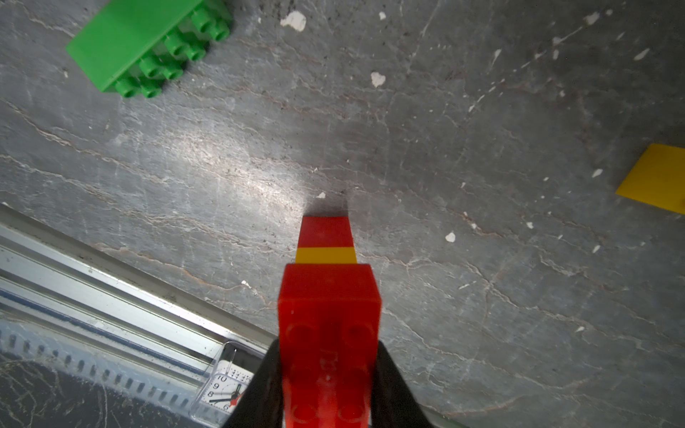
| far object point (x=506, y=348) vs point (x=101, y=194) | point (x=506, y=348) |
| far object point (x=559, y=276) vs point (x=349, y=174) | point (x=559, y=276) |
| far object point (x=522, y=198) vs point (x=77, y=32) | point (x=522, y=198) |
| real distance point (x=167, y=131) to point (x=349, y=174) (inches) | 4.4 |
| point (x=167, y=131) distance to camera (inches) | 5.7 |
